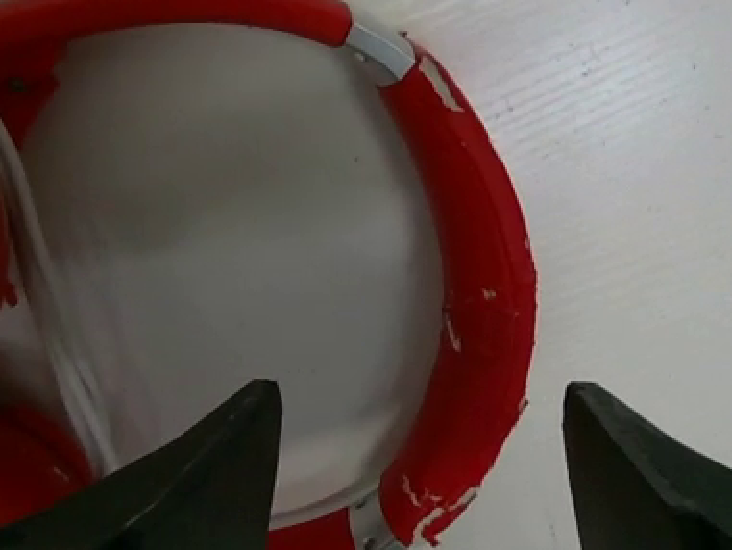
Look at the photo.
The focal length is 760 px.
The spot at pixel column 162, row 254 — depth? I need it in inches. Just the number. 7
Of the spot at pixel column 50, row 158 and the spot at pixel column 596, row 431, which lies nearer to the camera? spot at pixel column 596, row 431
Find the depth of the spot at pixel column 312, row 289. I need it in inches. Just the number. 8
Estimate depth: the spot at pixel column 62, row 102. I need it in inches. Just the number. 7
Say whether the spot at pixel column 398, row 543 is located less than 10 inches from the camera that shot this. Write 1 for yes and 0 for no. 1
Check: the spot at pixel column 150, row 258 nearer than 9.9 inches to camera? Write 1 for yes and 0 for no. 1
